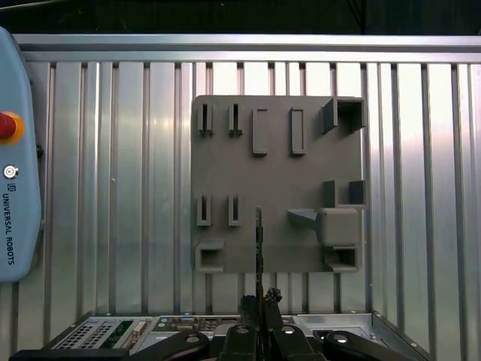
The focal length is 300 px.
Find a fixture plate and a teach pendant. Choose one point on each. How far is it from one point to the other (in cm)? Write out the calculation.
Fixture plate: pixel (277, 188), depth ≈ 36.3 cm
Teach pendant: pixel (16, 150), depth ≈ 32.8 cm
Gap in the image plane ≈ 29.8 cm
Depth gap = 36.3 − 32.8 = 3.5 cm
Straight-line distance = √(gap in the image plane² + depth gap²) = √(29.8² + 3.5²) = 30.0 cm
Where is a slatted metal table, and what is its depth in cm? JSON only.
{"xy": [113, 188], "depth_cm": 36.5}
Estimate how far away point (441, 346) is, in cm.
36.3
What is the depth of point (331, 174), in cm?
36.4
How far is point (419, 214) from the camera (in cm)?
37.0
